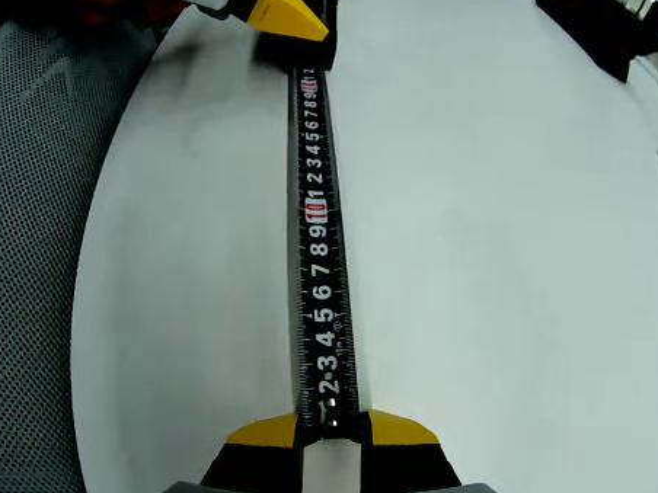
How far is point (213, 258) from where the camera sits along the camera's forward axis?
0.479 feet

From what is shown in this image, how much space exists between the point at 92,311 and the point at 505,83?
13.01 inches

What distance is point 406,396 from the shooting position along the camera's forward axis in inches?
4.78

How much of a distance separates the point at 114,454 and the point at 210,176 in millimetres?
167

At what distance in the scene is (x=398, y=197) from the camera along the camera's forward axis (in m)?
0.16

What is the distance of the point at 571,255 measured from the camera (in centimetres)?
14.3

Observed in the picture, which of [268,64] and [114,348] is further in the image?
[268,64]

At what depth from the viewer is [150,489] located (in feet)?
0.33

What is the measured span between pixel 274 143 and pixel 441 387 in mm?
156

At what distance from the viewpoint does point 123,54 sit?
8.51 inches

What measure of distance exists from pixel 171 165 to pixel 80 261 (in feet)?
0.28

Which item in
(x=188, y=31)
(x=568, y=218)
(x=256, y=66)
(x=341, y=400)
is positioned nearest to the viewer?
(x=341, y=400)

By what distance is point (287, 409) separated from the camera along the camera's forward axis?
12.0cm

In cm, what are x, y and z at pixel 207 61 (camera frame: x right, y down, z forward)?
(-9.9, -15.3, 20.7)

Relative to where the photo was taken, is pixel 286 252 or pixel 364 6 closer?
pixel 286 252

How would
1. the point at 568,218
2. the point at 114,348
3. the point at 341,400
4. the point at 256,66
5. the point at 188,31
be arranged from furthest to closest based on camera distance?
1. the point at 188,31
2. the point at 256,66
3. the point at 568,218
4. the point at 114,348
5. the point at 341,400

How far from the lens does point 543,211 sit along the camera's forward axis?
153 millimetres

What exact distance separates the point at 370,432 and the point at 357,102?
18.1 cm

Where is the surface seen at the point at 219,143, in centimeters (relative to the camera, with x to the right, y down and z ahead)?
(-6.7, -6.3, 17.3)

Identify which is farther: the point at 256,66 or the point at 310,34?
the point at 256,66

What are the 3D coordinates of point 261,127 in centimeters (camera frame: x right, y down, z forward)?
(-4.1, -7.3, 17.6)

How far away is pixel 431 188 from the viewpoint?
158 mm

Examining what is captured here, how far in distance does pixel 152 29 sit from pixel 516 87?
0.39 metres
